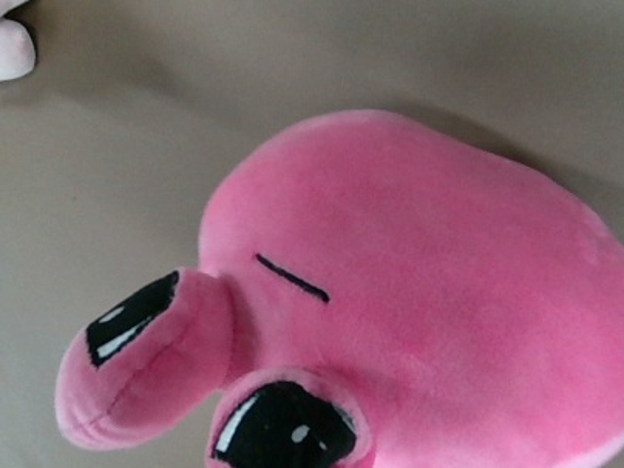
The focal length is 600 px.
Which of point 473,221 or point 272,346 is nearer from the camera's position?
point 272,346

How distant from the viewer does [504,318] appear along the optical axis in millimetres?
174

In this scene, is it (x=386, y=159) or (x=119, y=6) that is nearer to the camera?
(x=386, y=159)

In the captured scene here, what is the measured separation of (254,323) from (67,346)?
0.425m

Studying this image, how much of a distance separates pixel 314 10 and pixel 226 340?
0.740 feet

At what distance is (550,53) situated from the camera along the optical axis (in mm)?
282

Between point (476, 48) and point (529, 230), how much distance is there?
0.438 ft

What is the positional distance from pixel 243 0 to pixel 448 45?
0.399 feet

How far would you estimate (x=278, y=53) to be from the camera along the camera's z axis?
0.348m

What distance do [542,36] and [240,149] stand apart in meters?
0.185

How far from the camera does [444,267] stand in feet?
0.577

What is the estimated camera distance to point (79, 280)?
0.495m

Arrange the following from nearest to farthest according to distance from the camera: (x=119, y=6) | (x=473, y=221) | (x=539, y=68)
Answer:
(x=473, y=221) < (x=539, y=68) < (x=119, y=6)

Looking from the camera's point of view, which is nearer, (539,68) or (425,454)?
(425,454)

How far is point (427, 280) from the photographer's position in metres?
0.172

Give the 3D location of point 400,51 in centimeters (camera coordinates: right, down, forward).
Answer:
(4.6, -9.3, 31.4)

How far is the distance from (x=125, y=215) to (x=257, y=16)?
0.181 m

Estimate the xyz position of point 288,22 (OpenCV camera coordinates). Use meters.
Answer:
(-0.013, -0.116, 0.340)

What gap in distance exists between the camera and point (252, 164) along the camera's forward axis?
0.219 m

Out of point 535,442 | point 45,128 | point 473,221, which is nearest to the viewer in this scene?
point 535,442

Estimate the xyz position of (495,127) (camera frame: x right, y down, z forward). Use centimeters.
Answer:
(9.2, -5.3, 30.3)

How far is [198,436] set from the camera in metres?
0.488

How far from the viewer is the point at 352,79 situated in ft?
1.087
